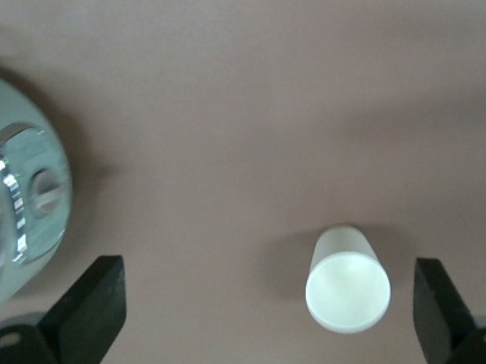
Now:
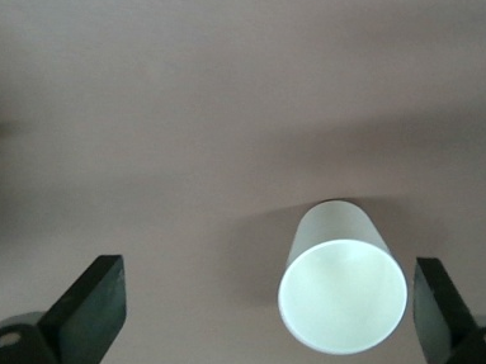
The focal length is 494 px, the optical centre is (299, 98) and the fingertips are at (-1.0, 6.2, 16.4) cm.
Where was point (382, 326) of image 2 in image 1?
[373, 315]
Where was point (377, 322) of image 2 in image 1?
[370, 312]
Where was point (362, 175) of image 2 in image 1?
[362, 208]
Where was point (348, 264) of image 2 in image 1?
[350, 272]
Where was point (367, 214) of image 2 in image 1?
[365, 237]
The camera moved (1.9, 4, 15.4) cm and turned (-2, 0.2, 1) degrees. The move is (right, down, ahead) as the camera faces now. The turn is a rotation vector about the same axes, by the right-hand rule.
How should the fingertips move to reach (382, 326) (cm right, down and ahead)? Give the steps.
Match in image 1: (373, 315)
Lens distortion: small
Corrected for the turn = (373, 315) rotated by (2, -0.2, -1) degrees = (374, 293)
Disparity in y = 293 − 326 = -33 px
Pixels from centre = 293 − 98 = 195 px
Depth = (focal length × move down − pixels from centre × move ahead) / disparity = (494 × 4 − 195 × 15.4) / (-33) = (1976 − 3003) / (-33) = -1027 / (-33) = 31.1 cm
Right of the camera = (x − centre x) × depth / focal length = (382 − 299) × 31.1 / 494 = 5.2 cm
Down from the camera = (y − centre y) × depth / focal length = (326 − 98) × 31.1 / 494 = 14.4 cm
Offset = (right, down, depth) − fingertips = (5.2, 14.4, 31.1) − (-1.0, 6.2, 16.4) = (6.2, 8.2, 14.7) cm
Between the fingers? no
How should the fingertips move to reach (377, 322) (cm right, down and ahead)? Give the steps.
Match in image 1: (370, 312)
Lens distortion: small
Corrected for the turn = (370, 312) rotated by (2, -0.2, -1) degrees = (371, 290)
Disparity in y = 290 − 322 = -32 px
Pixels from centre = 290 − 98 = 192 px
Depth = (focal length × move down − pixels from centre × move ahead) / disparity = (494 × 4 − 192 × 15.4) / (-32) = (1976 − 2956.8) / (-32) = -980.8 / (-32) = 30.6 cm
Right of the camera ≈ 4.9 cm
Down from the camera ≈ 14.1 cm
Offset = (right, down, depth) − fingertips = (4.9, 14.1, 30.6) − (-1.0, 6.2, 16.4) = (5.9, 7.9, 14.2) cm
Between the fingers? no
